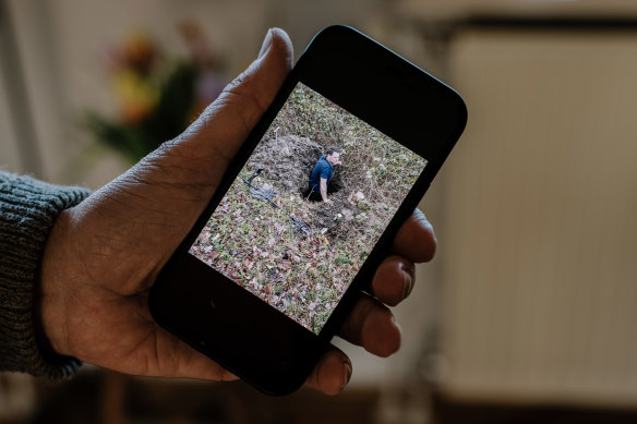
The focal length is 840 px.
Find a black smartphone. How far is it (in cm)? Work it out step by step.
Pixel: (287, 219)
Opposite edges: (215, 360), (401, 59)
Size in the image = sqrt((401 - 215)^2 + (360 - 59)^2) = 354 px
Actual size: about 14.4 cm
Depth = focal length * actual size / size in the image = 840 * 14.4 / 354 = 34.2 cm
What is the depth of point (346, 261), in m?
0.338
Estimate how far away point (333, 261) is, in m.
0.338
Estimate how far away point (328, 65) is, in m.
0.344
